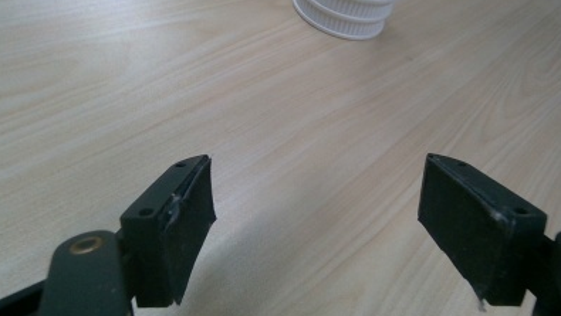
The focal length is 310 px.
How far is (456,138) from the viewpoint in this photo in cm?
19.9

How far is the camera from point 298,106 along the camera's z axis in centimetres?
18.5

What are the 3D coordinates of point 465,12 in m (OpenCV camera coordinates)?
(0.187, -0.148, 0.304)

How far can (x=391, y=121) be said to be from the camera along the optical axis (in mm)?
195

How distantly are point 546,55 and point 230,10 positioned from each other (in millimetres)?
300

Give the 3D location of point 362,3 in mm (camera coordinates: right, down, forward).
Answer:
(57, -107, 210)

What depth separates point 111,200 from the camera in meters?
0.13

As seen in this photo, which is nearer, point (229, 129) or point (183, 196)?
point (183, 196)

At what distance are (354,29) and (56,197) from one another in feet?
0.69

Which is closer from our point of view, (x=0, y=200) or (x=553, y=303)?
(x=553, y=303)

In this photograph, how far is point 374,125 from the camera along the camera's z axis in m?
0.19

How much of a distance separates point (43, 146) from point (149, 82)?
0.195ft

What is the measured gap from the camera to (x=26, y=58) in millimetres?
164

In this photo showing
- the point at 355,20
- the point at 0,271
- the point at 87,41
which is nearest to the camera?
the point at 0,271

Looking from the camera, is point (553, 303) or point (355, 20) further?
point (355, 20)

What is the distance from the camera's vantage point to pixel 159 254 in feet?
0.22

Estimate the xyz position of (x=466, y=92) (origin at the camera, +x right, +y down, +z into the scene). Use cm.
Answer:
(14.1, -4.9, 22.8)

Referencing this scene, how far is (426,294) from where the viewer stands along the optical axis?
0.14 meters

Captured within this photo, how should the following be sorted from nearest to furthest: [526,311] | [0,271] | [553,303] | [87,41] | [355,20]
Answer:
[553,303]
[0,271]
[526,311]
[87,41]
[355,20]

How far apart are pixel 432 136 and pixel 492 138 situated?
0.160 feet

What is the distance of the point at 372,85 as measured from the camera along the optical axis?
0.21m

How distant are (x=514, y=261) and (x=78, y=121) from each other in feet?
0.58

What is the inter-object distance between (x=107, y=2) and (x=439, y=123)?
9.17 inches
